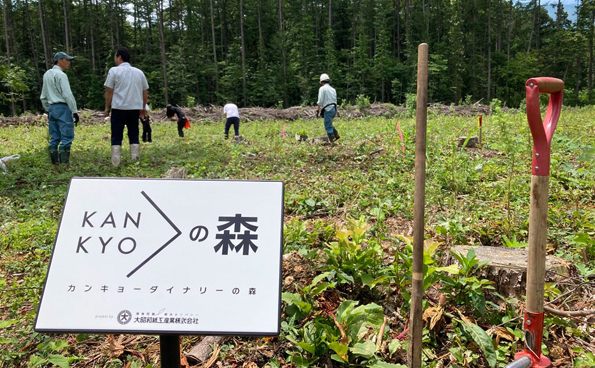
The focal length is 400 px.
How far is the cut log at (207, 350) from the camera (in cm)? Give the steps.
Endpoints: (189, 364), (218, 336)
Actual span ≈ 21.7 cm
Apparent span = √((218 - 189)² + (364 - 336)²) = 40 px
Distance = focal length · actual span / apparent span = 400 · 21.7 / 40 = 217.0 cm
